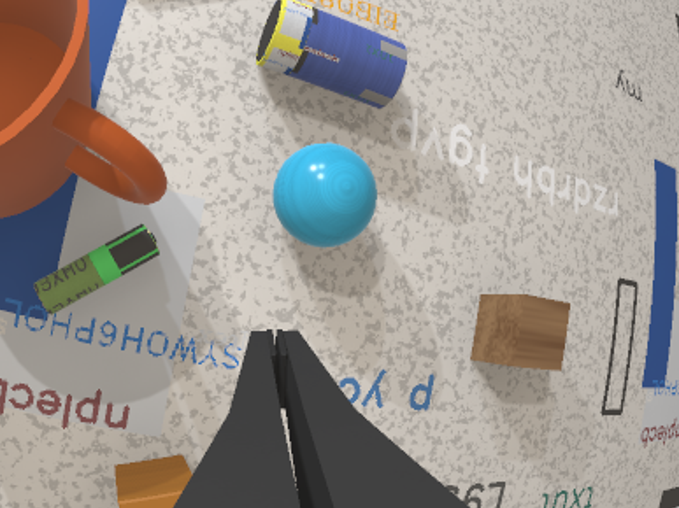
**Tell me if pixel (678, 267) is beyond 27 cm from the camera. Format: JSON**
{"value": true}

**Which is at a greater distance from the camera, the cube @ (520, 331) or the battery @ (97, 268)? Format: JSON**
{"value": "cube"}

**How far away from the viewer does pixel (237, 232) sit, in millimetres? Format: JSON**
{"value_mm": 230}

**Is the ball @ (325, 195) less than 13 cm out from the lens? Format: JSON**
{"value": false}

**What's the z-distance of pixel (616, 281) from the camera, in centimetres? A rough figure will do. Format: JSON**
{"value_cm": 33}

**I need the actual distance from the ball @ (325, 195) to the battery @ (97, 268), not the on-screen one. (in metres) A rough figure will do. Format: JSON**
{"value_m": 0.09}

